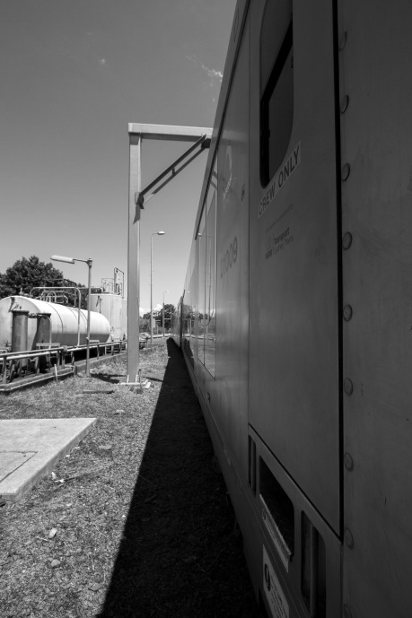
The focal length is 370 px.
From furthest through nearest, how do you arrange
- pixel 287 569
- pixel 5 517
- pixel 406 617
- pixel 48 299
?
1. pixel 48 299
2. pixel 5 517
3. pixel 287 569
4. pixel 406 617

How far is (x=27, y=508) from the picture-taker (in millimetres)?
3012

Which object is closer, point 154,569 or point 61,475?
point 154,569

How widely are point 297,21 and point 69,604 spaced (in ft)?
9.57

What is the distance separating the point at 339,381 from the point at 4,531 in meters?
2.85

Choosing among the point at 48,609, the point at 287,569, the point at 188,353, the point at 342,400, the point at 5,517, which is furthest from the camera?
the point at 188,353

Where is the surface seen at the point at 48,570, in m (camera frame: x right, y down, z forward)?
(-0.98, 1.63, 2.34)

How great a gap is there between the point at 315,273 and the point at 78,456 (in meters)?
4.07

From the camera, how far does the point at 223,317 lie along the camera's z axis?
9.56ft

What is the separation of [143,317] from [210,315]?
6606 cm

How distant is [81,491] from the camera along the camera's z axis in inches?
133

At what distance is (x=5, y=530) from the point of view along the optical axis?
106 inches

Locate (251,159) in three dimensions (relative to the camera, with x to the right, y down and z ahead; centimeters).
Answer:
(24, -79, 197)

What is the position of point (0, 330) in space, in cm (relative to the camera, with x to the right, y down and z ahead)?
(-608, 64, 1114)

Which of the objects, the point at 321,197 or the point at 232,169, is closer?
the point at 321,197

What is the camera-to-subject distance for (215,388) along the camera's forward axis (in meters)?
3.51

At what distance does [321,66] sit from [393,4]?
35 centimetres

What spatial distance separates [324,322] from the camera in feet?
3.38

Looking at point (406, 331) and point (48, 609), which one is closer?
point (406, 331)

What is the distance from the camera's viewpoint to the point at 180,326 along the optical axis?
1749cm

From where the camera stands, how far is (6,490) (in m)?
3.09

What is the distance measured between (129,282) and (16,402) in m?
3.50

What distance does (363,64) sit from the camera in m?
0.86
